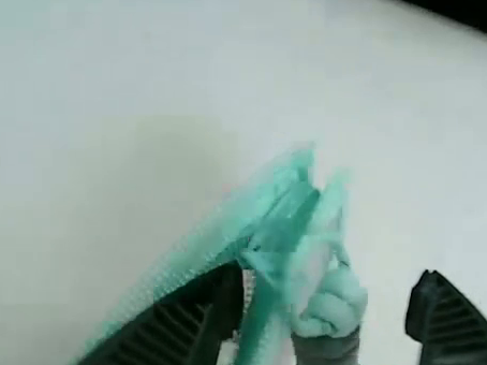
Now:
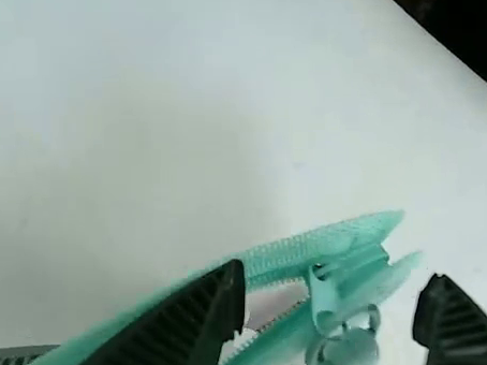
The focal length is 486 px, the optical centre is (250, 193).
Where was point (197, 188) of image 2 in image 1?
[171, 183]
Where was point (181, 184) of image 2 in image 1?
[154, 184]
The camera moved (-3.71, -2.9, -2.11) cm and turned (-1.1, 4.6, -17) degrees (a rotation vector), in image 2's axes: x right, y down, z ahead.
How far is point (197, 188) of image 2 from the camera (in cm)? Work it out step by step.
In image 1: (171, 183)
Lens distortion: small
Without the rotation = (171, 183) rotated by (1.1, -4.6, 17) degrees = (139, 145)
Disparity in x = 139 - 197 = -58 px
Pixels from centre = 139 - 250 = -111 px
Depth = (focal length * move right - pixels from centre * move ahead) / disparity = (486 * (-3.71) - (-111) * (-2.11)) / (-58) = (-1803.06 - 234.21) / (-58) = -2037.27 / (-58) = 35.1 cm
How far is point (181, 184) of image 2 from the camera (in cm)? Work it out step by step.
In image 1: (154, 184)
Lens distortion: small
Without the rotation = (154, 184) rotated by (1.1, -4.6, 17) degrees = (122, 140)
Disparity in x = 122 - 181 = -59 px
Pixels from centre = 122 - 250 = -128 px
Depth = (focal length * move right - pixels from centre * move ahead) / disparity = (486 * (-3.71) - (-128) * (-2.11)) / (-59) = (-1803.06 - 270.08) / (-59) = -2073.14 / (-59) = 35.1 cm
